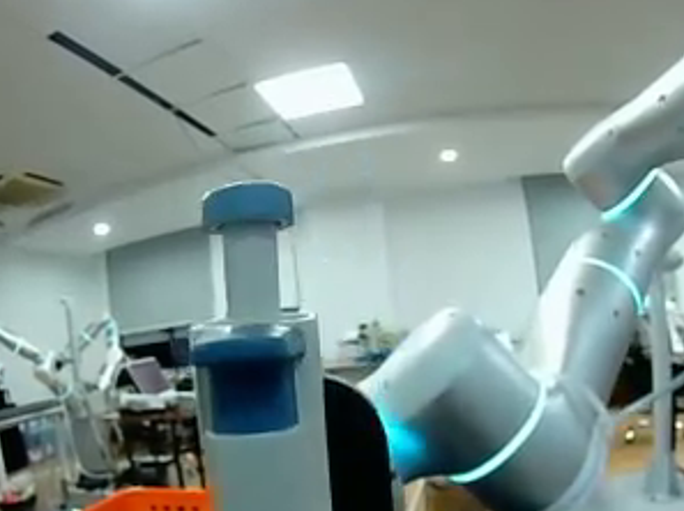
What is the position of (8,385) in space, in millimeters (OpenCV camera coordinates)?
(-3587, 1197, 4218)

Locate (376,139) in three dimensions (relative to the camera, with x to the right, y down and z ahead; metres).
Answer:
(0.277, -0.956, 3.911)

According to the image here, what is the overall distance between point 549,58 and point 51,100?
121.38 inches

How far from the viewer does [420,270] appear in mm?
5204

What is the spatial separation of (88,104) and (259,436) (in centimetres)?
323.3

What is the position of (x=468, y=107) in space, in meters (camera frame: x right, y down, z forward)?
(0.976, -1.202, 3.658)

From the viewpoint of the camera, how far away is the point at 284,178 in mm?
4664

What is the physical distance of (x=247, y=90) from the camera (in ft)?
10.09

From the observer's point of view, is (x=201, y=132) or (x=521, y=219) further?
(x=521, y=219)

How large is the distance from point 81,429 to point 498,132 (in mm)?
3788

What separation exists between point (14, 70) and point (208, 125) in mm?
1581

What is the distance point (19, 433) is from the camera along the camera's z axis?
13.287ft

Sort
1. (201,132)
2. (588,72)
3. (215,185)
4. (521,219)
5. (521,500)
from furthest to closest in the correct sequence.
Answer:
1. (521,219)
2. (215,185)
3. (201,132)
4. (588,72)
5. (521,500)

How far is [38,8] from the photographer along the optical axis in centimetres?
171.0

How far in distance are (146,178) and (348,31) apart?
8.013 ft

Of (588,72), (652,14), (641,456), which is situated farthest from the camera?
(588,72)

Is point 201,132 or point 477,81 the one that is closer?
point 477,81

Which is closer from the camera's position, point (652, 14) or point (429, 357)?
point (429, 357)

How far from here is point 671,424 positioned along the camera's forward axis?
5.902 ft

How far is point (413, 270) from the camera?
205.33 inches

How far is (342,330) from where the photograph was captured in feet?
17.13

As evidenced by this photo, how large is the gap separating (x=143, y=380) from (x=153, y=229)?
3.61 m

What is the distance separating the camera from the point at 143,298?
5.99 meters
